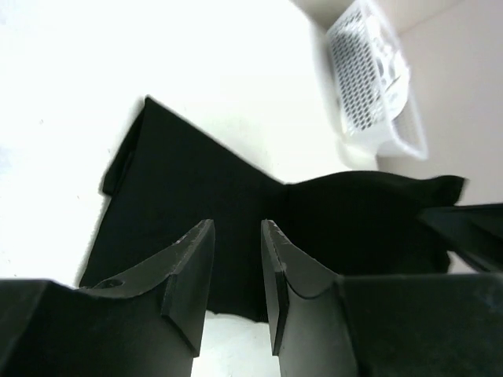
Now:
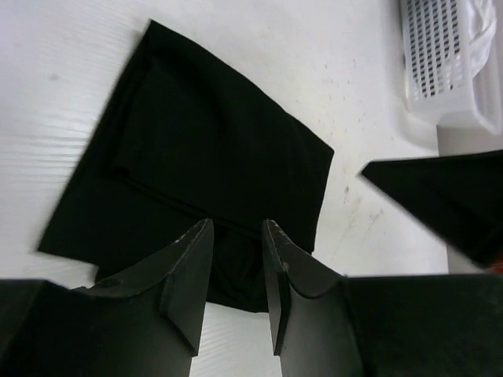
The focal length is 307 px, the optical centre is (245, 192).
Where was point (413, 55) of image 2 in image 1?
[345, 98]
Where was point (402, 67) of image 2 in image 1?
[337, 109]
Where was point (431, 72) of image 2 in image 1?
[360, 110]
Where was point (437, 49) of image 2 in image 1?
[362, 92]
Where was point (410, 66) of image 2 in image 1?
[343, 107]
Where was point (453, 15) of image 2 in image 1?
[370, 65]
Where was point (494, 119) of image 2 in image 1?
[420, 147]
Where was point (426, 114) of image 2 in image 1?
[362, 145]
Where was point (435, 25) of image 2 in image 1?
[358, 74]
